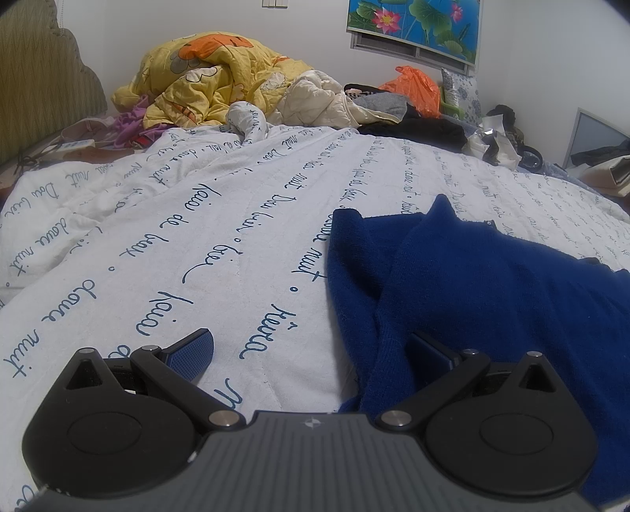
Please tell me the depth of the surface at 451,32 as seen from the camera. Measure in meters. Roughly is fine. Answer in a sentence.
The range from the camera to the surface at 451,32 is 1.64 metres.

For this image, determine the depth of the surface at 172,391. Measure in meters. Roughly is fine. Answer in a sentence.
From the viewpoint of this photo, the surface at 172,391 is 0.07 metres away.

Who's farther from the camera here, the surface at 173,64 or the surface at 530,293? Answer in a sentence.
Measured from the camera, the farther of the surface at 173,64 and the surface at 530,293 is the surface at 173,64.

